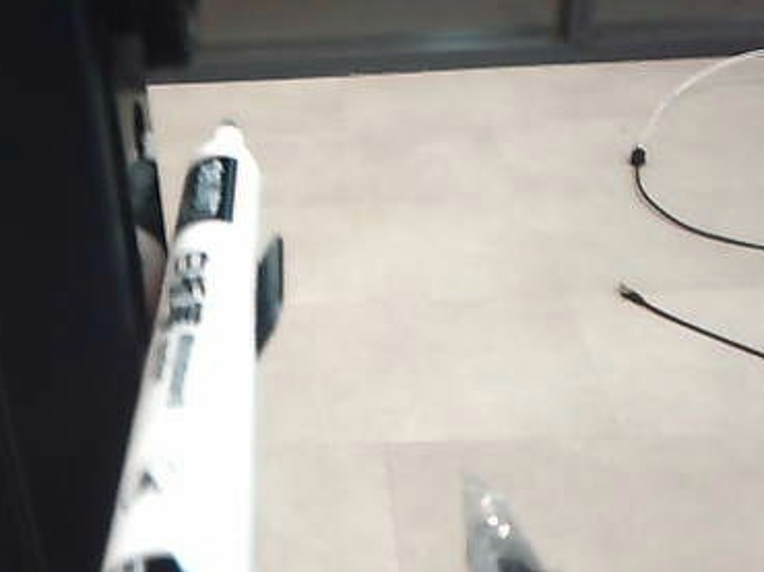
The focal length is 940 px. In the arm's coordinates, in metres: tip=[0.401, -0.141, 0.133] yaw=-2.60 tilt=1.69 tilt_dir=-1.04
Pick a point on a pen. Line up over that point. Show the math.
Pen: at (203, 385)
Where the gripper would land: (173, 538)
Offset right in the picture ≈ 0.002 m
Offset up in the picture ≈ 0.022 m
Picture right, in the arm's axes = (cos(yaw), sin(yaw)) = (cos(-2.60), sin(-2.60)) = (-0.857, -0.516)
Picture up, in the arm's axes = (-sin(yaw), cos(yaw)) = (0.516, -0.857)
Move = offset right × picture right + offset up × picture up = 0.002 × (-0.857, -0.516) + 0.022 × (0.516, -0.857) = (0.010, -0.020) m
Goal = tip + move = (0.401, -0.141) + (0.010, -0.020) = (0.411, -0.161) m
Length of the move = √(0.010² + (-0.020)²) = 0.022 m
Already lined up (within 0.02 m)? 0.022 ≥ 0.02, so no
